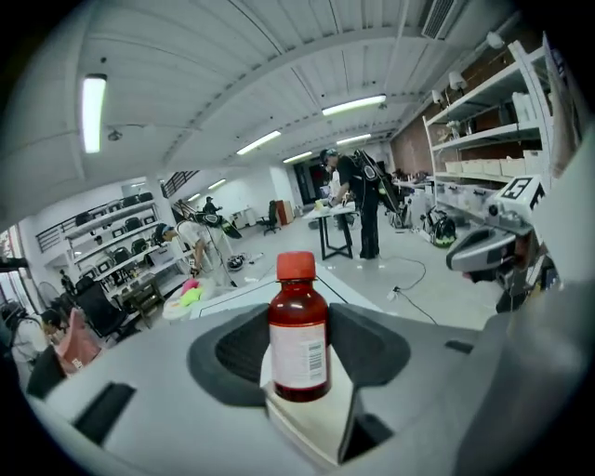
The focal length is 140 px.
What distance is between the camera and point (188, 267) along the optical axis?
2600 mm

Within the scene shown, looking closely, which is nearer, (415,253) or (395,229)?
(415,253)

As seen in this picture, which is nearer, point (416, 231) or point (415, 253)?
point (415, 253)

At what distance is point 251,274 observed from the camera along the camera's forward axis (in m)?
2.359

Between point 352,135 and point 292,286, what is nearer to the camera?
point 292,286

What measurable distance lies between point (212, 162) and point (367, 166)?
4233 mm

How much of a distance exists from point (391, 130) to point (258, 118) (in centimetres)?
483.2

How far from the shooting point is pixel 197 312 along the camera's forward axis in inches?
18.27

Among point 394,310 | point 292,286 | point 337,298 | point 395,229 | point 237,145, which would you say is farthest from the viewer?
point 237,145

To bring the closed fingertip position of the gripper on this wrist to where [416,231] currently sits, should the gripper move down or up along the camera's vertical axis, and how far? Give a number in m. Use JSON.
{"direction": "up", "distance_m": 0.170}

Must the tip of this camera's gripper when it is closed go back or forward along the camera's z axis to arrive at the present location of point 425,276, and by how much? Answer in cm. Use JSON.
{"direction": "forward", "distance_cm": 115.0}

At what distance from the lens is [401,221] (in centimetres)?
266.5

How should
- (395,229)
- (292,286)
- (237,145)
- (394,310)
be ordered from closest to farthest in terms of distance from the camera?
(292,286) → (394,310) → (395,229) → (237,145)

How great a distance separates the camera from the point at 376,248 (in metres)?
1.814

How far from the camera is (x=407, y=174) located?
3.946 metres

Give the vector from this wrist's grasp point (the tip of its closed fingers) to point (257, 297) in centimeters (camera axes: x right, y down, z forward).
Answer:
(-16.5, 18.1, 40.0)

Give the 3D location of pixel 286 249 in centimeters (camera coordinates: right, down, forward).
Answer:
(-25.5, 27.7, 305.4)

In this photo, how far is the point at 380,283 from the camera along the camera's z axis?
4.729 feet

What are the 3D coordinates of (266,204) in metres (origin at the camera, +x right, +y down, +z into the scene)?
(-1.183, -1.184, 5.024)

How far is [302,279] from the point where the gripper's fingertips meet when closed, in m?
0.028

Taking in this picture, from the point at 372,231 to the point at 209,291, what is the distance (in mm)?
2336

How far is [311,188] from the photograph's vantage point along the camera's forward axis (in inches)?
201.98

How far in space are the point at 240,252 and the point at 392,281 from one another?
3.383 meters

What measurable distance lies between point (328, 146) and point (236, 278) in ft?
16.595

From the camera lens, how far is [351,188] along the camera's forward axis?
1.657m

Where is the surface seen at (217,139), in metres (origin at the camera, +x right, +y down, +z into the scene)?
(-1.878, -2.249, 2.587)

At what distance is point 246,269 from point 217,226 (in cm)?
120.6
